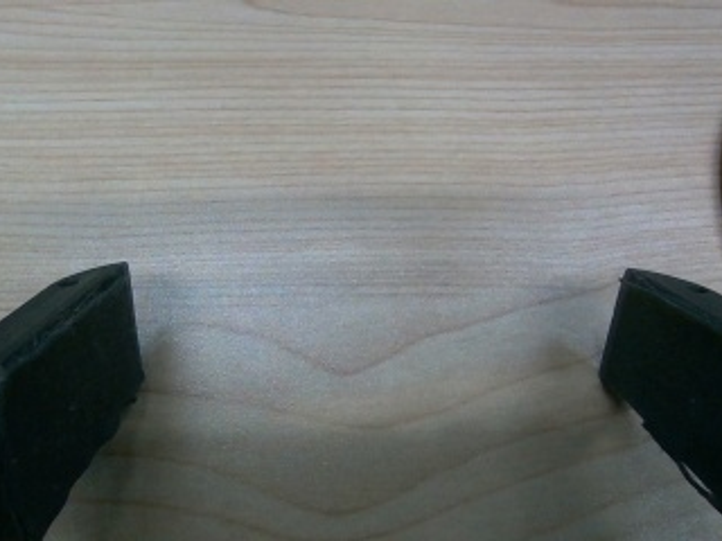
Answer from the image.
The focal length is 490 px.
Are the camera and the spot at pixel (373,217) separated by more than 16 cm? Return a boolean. False
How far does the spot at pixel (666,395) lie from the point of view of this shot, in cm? 8.4 cm
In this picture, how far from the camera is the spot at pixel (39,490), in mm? 59 mm
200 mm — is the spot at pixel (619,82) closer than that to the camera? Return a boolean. True
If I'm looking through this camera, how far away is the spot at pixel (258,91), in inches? 5.5 in
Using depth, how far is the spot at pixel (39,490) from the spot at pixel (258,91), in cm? 11.3 cm
